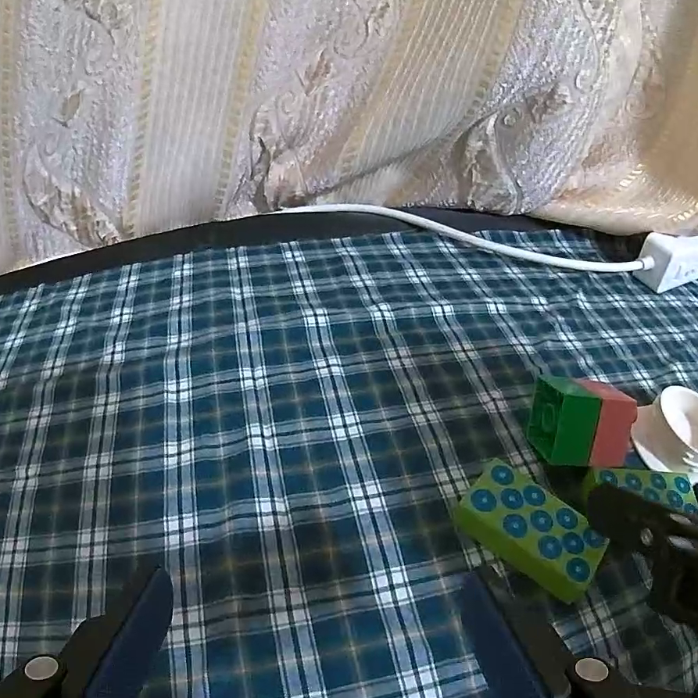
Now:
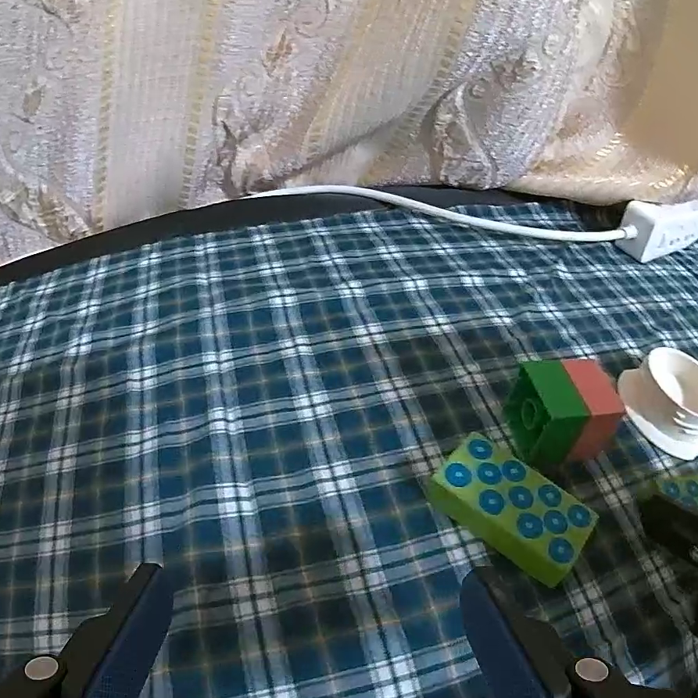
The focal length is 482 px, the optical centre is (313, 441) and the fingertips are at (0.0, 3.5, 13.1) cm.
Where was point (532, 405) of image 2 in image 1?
[549, 409]
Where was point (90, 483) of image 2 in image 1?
[128, 491]
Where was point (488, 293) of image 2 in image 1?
[511, 321]
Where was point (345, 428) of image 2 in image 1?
[376, 449]
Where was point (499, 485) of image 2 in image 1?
[521, 509]
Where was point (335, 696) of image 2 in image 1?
out of view
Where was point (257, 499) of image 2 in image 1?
[293, 515]
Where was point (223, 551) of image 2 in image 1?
[261, 563]
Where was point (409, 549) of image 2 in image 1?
[435, 566]
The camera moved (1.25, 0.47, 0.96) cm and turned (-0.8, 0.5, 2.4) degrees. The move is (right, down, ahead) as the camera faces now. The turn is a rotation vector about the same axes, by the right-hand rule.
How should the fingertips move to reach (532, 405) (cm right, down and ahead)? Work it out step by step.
In image 1: (549, 409)
Lens distortion: too large to triangulate
Depth ≈ 17.6 cm
Right of the camera ≈ 8.7 cm
Down from the camera ≈ -1.4 cm
From the fingertips = (right, down, depth) − fingertips = (8.7, -1.4, 17.6) − (0.0, 3.5, 13.1) = (8.7, -4.9, 4.5) cm
Between the fingers? no
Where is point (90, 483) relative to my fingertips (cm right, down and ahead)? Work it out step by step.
In image 1: (128, 491)
Lens distortion: too large to triangulate
Depth ≈ 18.2 cm
Right of the camera ≈ -9.2 cm
Down from the camera ≈ 1.7 cm
From the fingertips = (right, down, depth) − fingertips = (-9.2, 1.7, 18.2) − (0.0, 3.5, 13.1) = (-9.2, -1.8, 5.1) cm
Between the fingers? no
